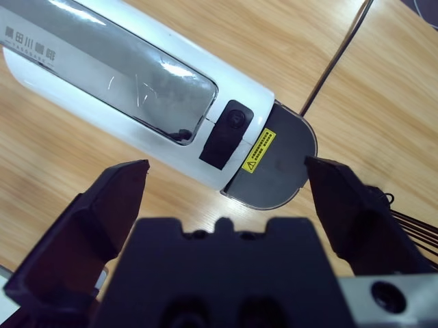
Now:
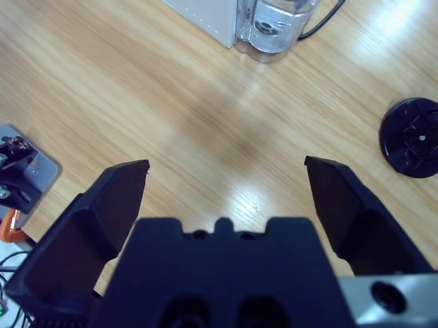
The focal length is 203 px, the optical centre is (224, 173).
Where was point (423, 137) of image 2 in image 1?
hidden
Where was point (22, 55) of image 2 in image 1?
[51, 191]
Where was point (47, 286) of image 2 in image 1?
on the gripper
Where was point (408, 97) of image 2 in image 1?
hidden
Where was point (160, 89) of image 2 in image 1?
[168, 205]
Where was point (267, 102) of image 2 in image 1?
hidden
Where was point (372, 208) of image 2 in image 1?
on the gripper
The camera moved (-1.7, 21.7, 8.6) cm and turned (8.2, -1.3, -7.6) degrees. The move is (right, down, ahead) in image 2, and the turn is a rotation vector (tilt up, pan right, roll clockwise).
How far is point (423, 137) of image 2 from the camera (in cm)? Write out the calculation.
Match in image 1: hidden, so can't triangulate
Depth: about 27.1 cm
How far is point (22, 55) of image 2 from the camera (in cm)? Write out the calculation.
Match in image 1: (51, 191)
Lens distortion: too large to triangulate
Depth: about 28.0 cm
